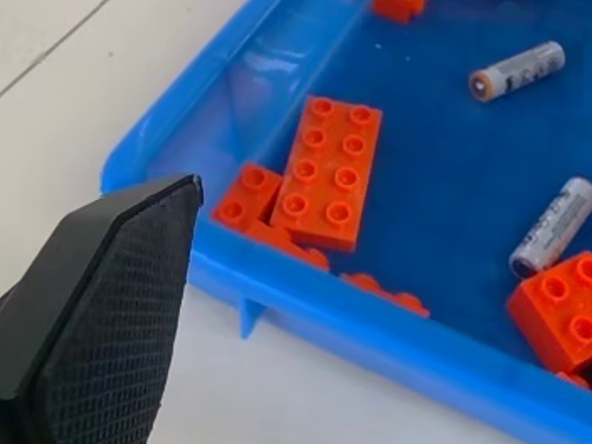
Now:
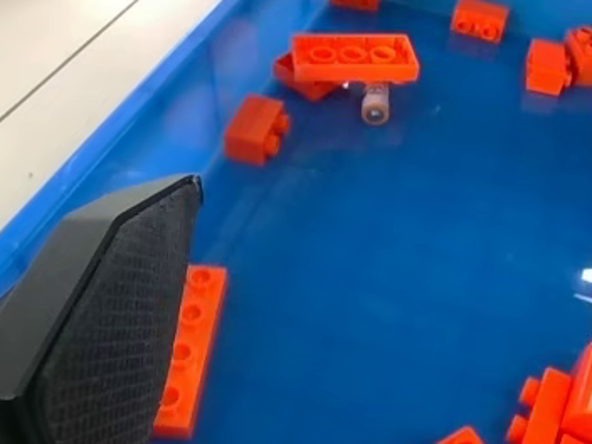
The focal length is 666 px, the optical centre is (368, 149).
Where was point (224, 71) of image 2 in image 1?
out of view
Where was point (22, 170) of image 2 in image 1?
[181, 5]
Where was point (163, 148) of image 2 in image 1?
out of view
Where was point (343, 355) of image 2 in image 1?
[487, 200]
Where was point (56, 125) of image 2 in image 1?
out of view
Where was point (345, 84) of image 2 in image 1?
out of view
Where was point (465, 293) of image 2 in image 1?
out of view
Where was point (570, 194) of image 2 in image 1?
out of view
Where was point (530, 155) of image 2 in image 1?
out of view
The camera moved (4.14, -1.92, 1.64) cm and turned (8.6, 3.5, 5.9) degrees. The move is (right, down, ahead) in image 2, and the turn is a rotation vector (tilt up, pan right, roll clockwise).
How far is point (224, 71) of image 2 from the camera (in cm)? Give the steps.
In image 1: out of view, so can't triangulate
Depth by eye ≈ 28.4 cm
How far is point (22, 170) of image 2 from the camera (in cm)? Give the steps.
In image 1: (181, 5)
Lens distortion: small
Without the rotation = (181, 5) rotated by (-8.6, -3.5, -5.9) degrees = (131, 127)
Parallax in x = 131 − 22 = 109 px
Pixels from centre = 131 − 368 = -237 px
Depth = (focal length × move right − pixels from centre × move ahead) / parallax = (666 × 4.14 − (-237) × 1.64) / 109 = (2757.24 − (-388.68)) / 109 = 3145.92 / 109 = 28.9 cm
